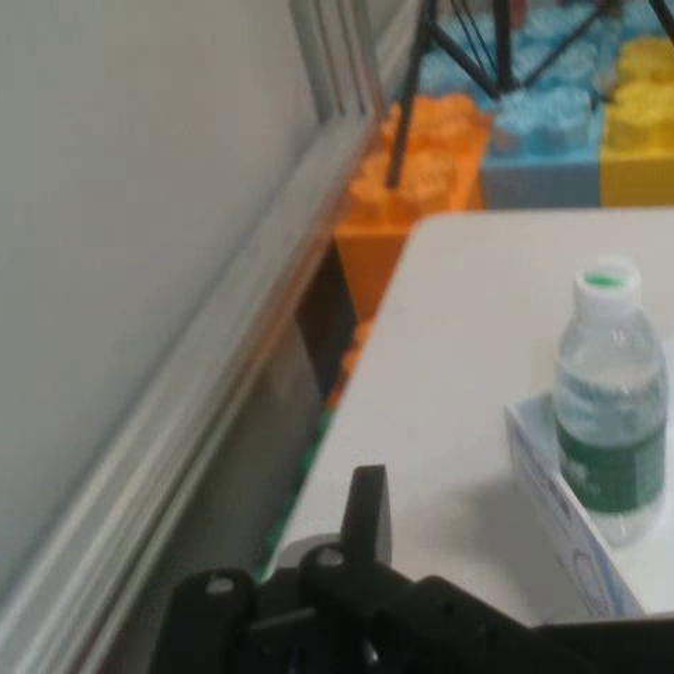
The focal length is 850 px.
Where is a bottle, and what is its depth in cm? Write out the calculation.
Location: (610, 399)
Opposite edges: (553, 402), (667, 402)
Span in the image = 667 - 553 = 114 px
True span: about 5.7 cm
Depth = focal length * true span / span in the image = 850 * 5.7 / 114 = 42.5 cm
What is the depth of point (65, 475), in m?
0.660
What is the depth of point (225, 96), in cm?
87.9
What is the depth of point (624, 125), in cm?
100.8
